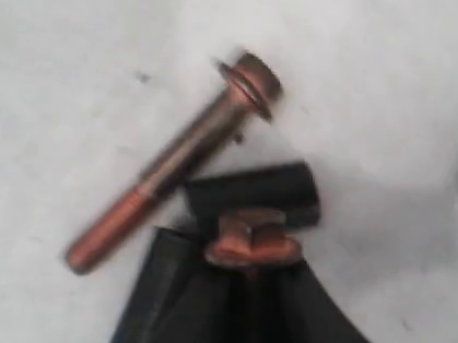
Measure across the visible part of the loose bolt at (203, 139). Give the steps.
Real span ≈ 6.2 cm
Endpoints: (113, 251), (265, 64)
Span in the image = sqrt((265 - 113)^2 + (251 - 64)^2) = 241 px
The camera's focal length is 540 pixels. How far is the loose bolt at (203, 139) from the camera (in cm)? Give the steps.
Depth = focal length * real span / span in the image = 540 * 6.2 / 241 = 13.9 cm
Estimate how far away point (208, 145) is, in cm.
13.9
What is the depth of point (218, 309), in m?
0.09
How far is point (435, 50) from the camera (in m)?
0.15
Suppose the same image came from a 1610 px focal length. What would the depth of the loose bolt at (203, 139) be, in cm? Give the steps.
Depth = focal length * real span / span in the image = 1610 * 6.2 / 241 = 41.4 cm
